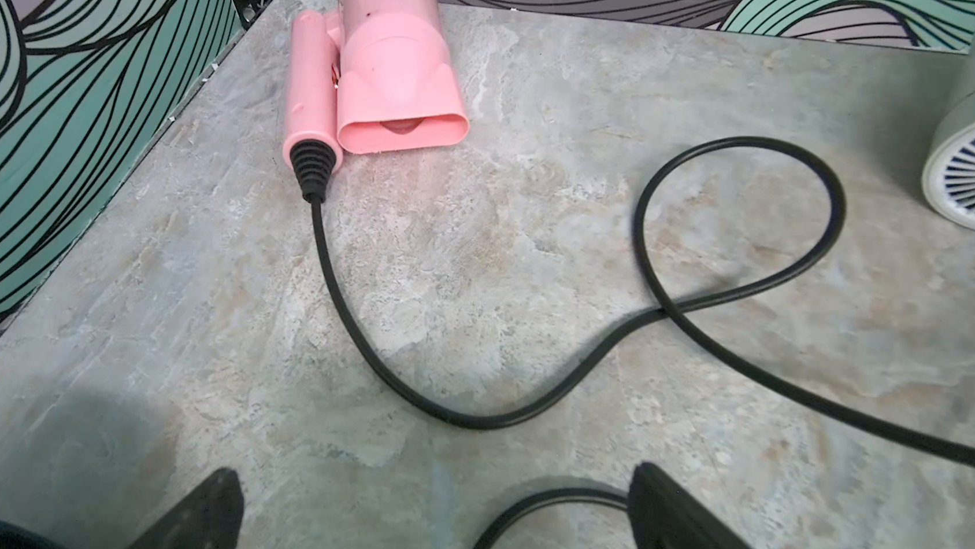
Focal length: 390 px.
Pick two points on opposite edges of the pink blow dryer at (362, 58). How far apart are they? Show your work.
Physical size ≈ 10.0 cm
Edges: (288, 78), (443, 38)
Size in pixels = √((443 - 288)² + (78 - 38)²) = 160 px
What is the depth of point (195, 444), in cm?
16.3
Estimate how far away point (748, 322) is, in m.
0.186
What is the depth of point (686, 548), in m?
0.071
